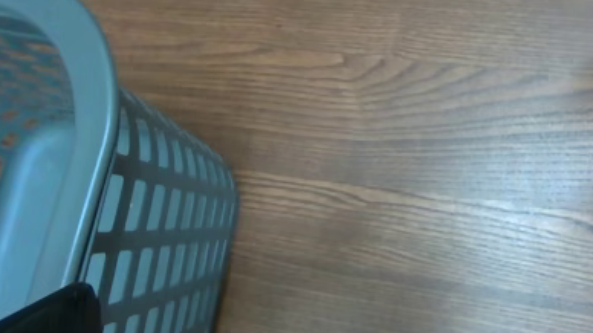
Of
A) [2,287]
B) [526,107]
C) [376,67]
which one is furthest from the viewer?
[2,287]

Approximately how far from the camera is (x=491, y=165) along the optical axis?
0.42 meters

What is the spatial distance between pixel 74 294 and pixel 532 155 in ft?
1.34

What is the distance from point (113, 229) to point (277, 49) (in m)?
0.29

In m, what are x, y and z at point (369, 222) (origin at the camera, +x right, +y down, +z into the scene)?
(0.066, 0.050, 0.446)

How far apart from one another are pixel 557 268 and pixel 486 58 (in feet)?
0.64

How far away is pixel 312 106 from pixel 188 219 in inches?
7.02

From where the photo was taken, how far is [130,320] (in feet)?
0.96

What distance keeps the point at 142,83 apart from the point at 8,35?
9.64 inches

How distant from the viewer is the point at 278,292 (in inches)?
18.14

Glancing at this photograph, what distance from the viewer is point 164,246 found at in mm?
318

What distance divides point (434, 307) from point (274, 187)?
0.591 feet

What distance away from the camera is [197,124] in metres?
0.50

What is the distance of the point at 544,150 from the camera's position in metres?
0.41

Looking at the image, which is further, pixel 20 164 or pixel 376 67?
pixel 20 164

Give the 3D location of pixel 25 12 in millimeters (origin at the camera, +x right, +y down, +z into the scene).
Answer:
(-113, -65, 218)

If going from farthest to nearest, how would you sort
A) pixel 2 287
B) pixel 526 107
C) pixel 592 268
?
1. pixel 2 287
2. pixel 526 107
3. pixel 592 268

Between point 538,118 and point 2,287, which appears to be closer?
point 538,118

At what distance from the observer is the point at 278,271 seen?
1.519 feet

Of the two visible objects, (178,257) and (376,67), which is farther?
(376,67)

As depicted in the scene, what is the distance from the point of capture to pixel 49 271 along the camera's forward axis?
0.663 feet

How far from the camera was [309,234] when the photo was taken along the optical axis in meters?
0.46

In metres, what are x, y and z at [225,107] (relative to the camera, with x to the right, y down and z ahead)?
(-0.068, -0.059, 0.499)
